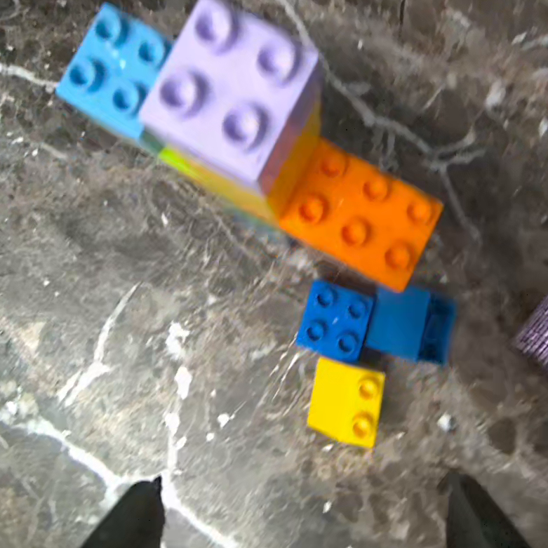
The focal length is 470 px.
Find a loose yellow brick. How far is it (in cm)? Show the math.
Position in the image: (346, 403)
Edge pixels: (311, 396), (380, 411)
Apparent size = √((380 - 311)² + (411 - 396)²) = 71 px
True size ≈ 3.4 cm
Depth = focal length × true size / apparent size = 470 × 3.4 / 71 = 22.5 cm
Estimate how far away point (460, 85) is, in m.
0.27
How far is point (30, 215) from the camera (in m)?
0.27
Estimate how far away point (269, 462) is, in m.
0.25
